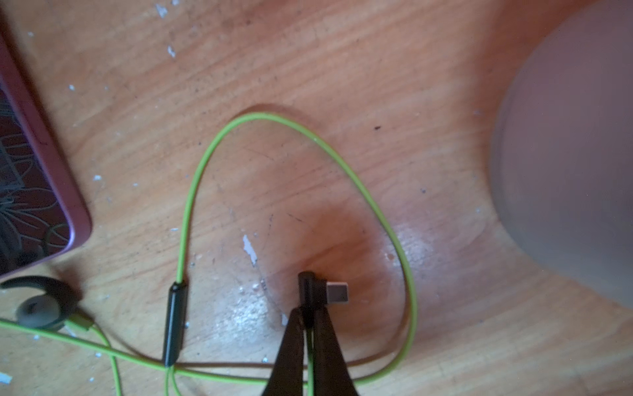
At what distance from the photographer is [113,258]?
104 mm

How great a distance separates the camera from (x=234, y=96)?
0.291ft

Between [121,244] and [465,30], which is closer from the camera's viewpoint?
[465,30]

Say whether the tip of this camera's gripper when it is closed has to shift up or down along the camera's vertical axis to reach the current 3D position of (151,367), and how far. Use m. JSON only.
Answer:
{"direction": "down", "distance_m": 0.031}

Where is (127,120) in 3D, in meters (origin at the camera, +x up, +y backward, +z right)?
(0.029, -0.094, -0.078)

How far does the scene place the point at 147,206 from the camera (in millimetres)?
99

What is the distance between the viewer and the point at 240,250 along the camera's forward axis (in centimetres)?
9.8

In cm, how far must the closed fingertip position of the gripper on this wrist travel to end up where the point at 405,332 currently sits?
4.1

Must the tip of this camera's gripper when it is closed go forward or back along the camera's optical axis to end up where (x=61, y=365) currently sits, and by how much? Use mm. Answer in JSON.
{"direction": "forward", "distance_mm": 22}

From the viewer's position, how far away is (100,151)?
9.7 centimetres

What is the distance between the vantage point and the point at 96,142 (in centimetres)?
9.7

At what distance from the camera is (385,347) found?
0.10 meters

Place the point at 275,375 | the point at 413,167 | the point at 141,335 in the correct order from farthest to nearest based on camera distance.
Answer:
the point at 141,335 → the point at 413,167 → the point at 275,375

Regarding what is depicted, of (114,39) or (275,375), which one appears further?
(114,39)

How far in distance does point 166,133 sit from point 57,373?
138 millimetres

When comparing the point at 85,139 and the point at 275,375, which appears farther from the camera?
the point at 85,139

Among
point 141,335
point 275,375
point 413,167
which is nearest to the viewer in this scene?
point 275,375

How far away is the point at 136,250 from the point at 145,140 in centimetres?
4.8

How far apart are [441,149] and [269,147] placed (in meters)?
0.07

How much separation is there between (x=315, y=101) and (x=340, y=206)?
0.131 feet

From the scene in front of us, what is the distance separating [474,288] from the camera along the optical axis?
0.297ft

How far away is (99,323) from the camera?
0.363ft

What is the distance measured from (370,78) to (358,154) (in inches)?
1.05

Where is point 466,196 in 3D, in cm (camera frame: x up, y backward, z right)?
(-0.1, -8.5, 6.1)

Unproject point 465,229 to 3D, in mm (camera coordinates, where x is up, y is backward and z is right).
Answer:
(-13, -87, 62)

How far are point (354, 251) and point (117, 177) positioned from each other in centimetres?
10.9

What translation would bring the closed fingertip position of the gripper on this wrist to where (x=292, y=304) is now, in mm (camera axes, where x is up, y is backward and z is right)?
(4, -4, -8)
